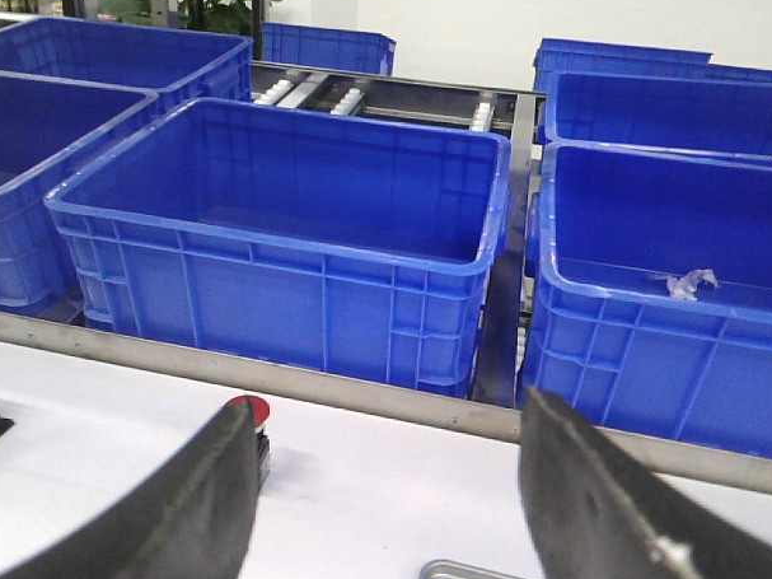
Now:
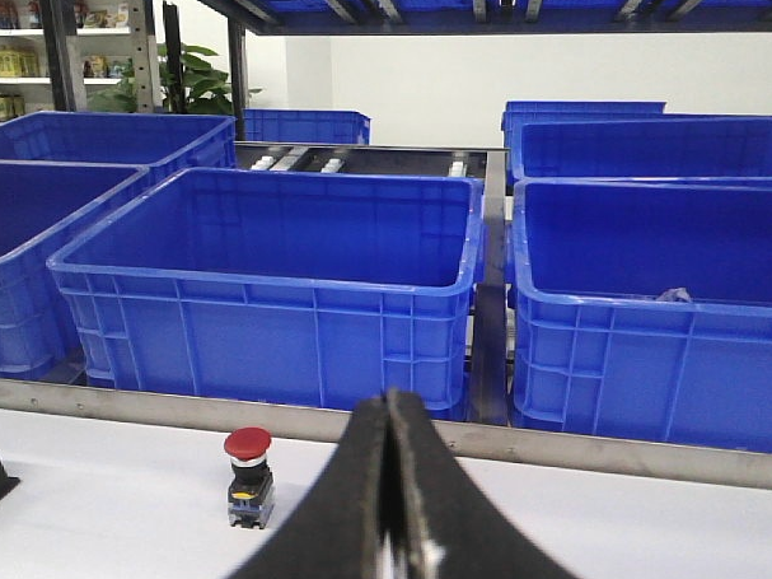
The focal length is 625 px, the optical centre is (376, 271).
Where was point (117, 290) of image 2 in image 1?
[117, 236]
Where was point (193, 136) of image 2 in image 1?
[208, 58]
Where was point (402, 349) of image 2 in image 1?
[412, 322]
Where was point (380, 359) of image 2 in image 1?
[388, 330]
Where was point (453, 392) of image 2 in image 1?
[460, 368]
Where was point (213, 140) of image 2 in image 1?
[227, 64]
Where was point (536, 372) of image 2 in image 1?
[549, 358]
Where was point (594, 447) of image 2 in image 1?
hidden
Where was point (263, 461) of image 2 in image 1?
[262, 429]
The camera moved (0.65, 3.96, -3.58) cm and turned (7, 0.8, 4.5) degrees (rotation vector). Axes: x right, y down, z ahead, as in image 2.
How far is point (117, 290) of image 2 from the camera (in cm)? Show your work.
Match in image 1: (117, 236)
Lens distortion: small
With the camera's turn undone = (117, 236) rotated by (-7, -0.8, -4.5) degrees = (107, 333)
Disparity in y = 333 - 290 = 43 px
Pixels from centre = 333 - 271 = 62 px
Depth = (focal length * move down - pixels from centre * move ahead) / disparity = (625 * 3.96 - 62 * (-3.58)) / 43 = (2475 - (-221.96)) / 43 = 2696.96 / 43 = 62.7 cm
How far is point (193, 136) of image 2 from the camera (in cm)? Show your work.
Match in image 1: (208, 58)
Lens distortion: small
With the camera's turn undone = (208, 58) rotated by (-7, -0.8, -4.5) degrees = (191, 153)
Disparity in y = 153 - 136 = 17 px
Pixels from centre = 153 - 271 = -118 px
Depth = (focal length * move down - pixels from centre * move ahead) / disparity = (625 * 3.96 - (-118) * (-3.58)) / 17 = (2475 - 422.44) / 17 = 2052.56 / 17 = 120.7 cm
